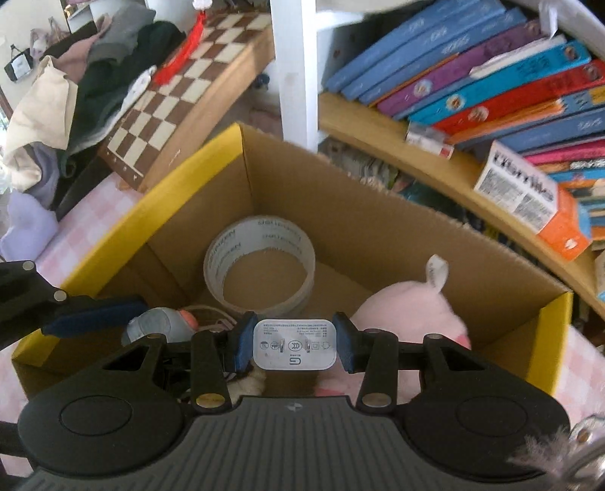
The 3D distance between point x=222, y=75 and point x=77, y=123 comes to 22.7 cm.
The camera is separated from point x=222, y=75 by 25.7 cm.
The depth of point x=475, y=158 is 25.5 cm.
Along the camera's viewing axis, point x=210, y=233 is 21.0 cm out.
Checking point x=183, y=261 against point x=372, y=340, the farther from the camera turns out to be point x=183, y=261.
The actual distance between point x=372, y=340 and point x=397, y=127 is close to 27.9 cm.
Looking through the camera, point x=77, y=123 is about 27.8 cm away.
